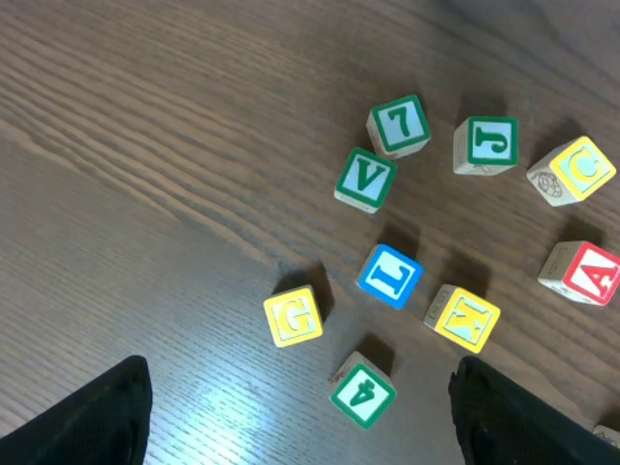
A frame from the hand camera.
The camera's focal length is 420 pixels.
<question>Which of the yellow block at (292, 315) or the cube at (574, 169) has the larger y coordinate if y increases upward in the image?
(A) the cube
(B) the yellow block</question>
<answer>(A)</answer>
<question>Working up from the photo's lower edge, would the yellow block at (292, 315) be met later than the cube at (574, 169)?
(A) yes
(B) no</question>
<answer>(B)</answer>
<question>From the camera's view, the yellow block at (292, 315) is on which side of the cube at (574, 169): left or right?
(A) left
(B) right</question>
<answer>(A)</answer>
<question>If the cube at (574, 169) were moved to the other side of the yellow block at (292, 315), which way would it travel in the picture, left or right?
(A) right
(B) left</question>
<answer>(B)</answer>
